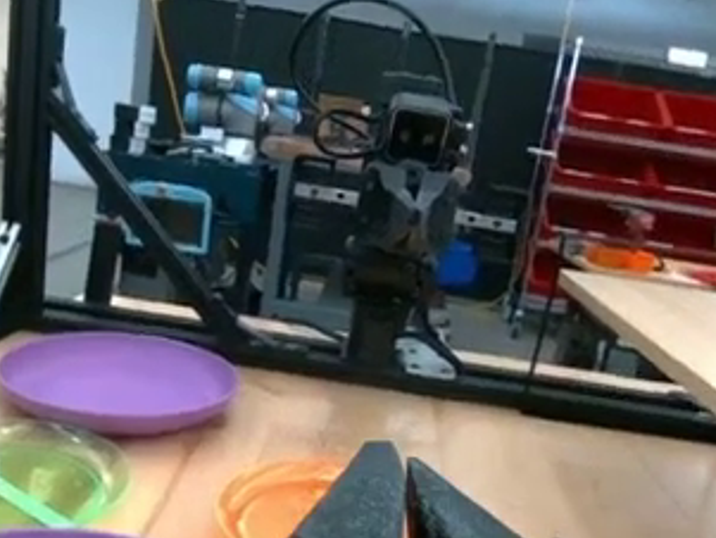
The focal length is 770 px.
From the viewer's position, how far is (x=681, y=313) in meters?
0.589

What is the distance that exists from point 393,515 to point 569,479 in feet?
1.860

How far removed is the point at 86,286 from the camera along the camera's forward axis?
2.802 ft

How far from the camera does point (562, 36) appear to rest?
4.584 m

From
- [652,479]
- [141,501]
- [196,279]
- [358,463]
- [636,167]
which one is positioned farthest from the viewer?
[636,167]

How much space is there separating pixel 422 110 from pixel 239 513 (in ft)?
1.059

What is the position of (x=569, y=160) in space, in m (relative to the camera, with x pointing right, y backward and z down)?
(1.097, -4.162, -0.553)

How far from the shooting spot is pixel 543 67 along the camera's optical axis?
4234 mm

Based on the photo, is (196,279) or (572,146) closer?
(196,279)

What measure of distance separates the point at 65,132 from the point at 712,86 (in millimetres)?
4420

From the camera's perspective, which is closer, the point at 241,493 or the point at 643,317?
the point at 241,493

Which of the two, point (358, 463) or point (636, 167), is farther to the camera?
point (636, 167)

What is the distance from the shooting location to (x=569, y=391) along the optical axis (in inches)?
30.17

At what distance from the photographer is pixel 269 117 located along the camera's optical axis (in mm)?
2990

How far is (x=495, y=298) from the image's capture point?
13.858 ft

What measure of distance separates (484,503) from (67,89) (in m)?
0.525

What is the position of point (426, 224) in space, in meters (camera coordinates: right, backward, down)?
(0.048, -0.558, -0.030)

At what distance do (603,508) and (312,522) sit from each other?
53.8 centimetres

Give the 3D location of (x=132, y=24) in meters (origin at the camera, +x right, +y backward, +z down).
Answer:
(-1.254, -4.316, -1.337)

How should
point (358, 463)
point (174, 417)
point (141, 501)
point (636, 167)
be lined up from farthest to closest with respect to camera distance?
point (636, 167) > point (174, 417) > point (141, 501) > point (358, 463)

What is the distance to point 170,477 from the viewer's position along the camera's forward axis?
49.9 cm

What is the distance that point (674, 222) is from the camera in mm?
3958

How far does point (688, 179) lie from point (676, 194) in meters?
0.182
